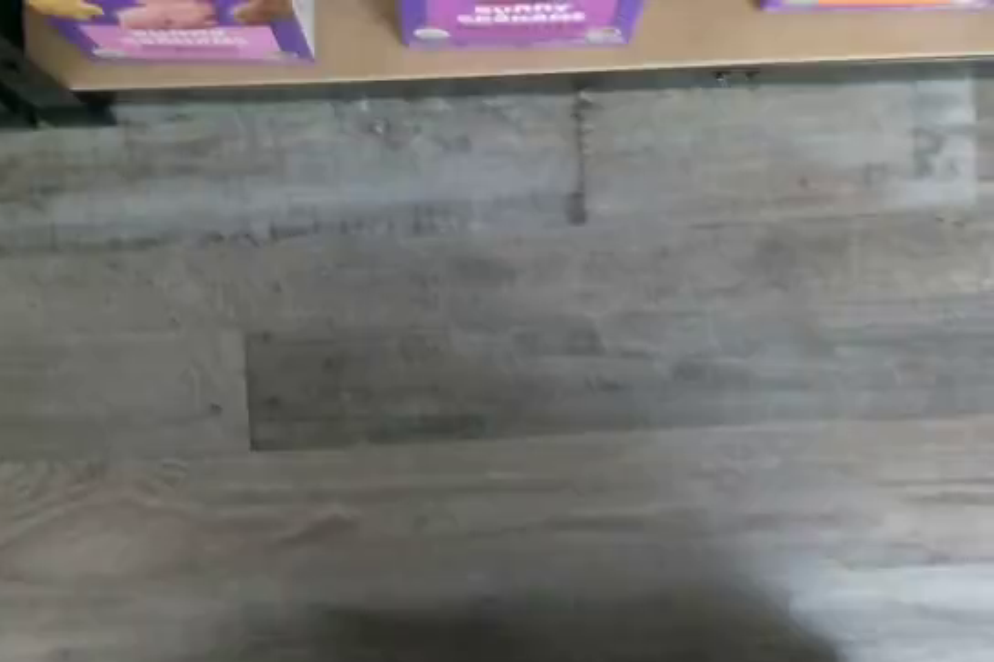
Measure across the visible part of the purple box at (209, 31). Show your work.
Physical size ≈ 14.1 cm
Opposite edges: (59, 31), (313, 31)
Size in pixels = 313 − 59 = 254 px
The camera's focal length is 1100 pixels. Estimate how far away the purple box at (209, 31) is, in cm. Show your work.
Distance from the camera = focal length × physical size / size in pixels = 1100 × 14.1 / 254 = 61.1 cm
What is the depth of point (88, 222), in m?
0.770
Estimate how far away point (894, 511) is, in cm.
75.2
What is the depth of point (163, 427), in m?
0.771
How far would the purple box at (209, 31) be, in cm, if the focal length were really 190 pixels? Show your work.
Distance from the camera = focal length × physical size / size in pixels = 190 × 14.1 / 254 = 10.5 cm
